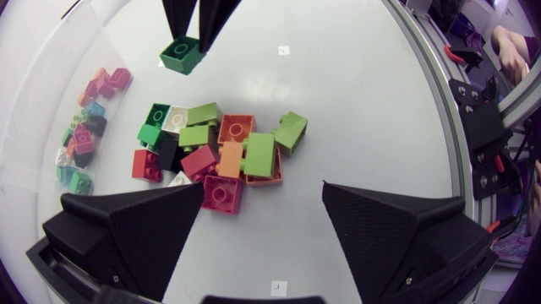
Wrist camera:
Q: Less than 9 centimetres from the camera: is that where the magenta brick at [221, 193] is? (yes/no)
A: No.
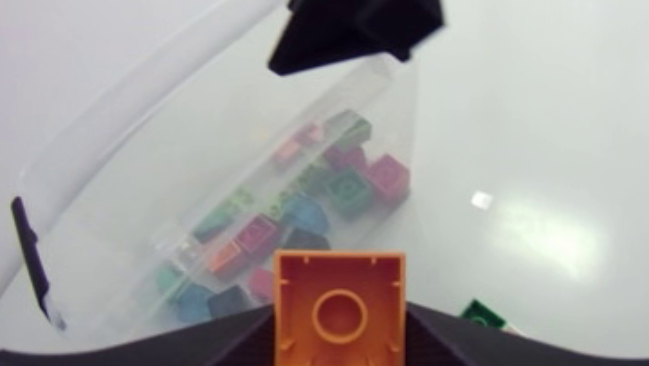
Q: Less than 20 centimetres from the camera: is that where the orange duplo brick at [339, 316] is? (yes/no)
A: Yes.
